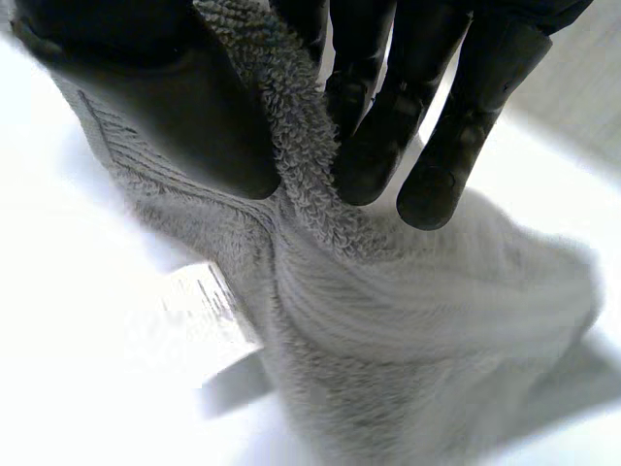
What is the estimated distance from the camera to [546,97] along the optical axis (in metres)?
0.558

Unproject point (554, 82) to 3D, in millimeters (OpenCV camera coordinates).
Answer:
(356, -213, 545)

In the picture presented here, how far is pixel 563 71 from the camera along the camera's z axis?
53.4 centimetres

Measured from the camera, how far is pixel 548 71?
0.548 meters

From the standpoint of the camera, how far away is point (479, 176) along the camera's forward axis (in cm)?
47.7

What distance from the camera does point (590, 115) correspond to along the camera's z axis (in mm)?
524

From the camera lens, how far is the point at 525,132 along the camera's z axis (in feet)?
1.877

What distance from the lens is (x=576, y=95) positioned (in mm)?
530

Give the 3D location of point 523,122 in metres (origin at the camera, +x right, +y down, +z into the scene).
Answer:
(0.339, -0.168, 0.594)

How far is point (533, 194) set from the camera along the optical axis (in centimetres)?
46.9

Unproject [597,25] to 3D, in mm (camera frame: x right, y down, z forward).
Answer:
(377, -265, 492)

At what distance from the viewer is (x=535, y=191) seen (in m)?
0.472

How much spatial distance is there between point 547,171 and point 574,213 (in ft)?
0.249
